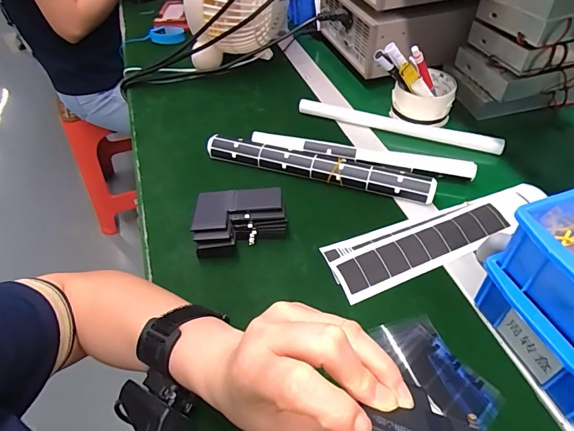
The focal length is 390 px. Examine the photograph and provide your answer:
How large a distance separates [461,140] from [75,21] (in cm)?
86.4

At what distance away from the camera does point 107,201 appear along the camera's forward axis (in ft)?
4.561

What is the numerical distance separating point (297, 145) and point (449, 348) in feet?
1.002

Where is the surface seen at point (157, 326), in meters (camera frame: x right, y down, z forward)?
(-0.097, 0.083, 0.291)

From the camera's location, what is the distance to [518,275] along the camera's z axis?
316mm

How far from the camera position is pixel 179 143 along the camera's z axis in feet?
1.888

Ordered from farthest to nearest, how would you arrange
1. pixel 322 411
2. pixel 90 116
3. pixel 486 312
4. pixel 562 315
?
pixel 90 116 → pixel 486 312 → pixel 562 315 → pixel 322 411

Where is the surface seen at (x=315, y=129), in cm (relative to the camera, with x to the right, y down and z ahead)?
(4.5, -13.5, 61.4)

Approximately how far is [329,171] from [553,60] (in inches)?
13.94

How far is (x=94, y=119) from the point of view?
1096mm

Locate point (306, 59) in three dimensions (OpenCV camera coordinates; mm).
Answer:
(37, -298, 745)

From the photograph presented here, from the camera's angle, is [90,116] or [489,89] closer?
[489,89]

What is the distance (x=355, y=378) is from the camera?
18.2 cm

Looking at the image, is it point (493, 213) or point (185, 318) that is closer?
point (185, 318)

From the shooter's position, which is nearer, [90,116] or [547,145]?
[547,145]

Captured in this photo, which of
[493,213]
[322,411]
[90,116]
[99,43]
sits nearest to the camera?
[322,411]

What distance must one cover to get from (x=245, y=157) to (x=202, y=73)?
269mm

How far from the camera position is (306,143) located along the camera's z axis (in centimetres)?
52.7

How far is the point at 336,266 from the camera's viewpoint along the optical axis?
0.406m

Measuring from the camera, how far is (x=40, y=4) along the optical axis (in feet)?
2.836

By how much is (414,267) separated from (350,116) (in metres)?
0.274

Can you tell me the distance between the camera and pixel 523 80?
0.549 meters

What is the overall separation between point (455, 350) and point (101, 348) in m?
0.312
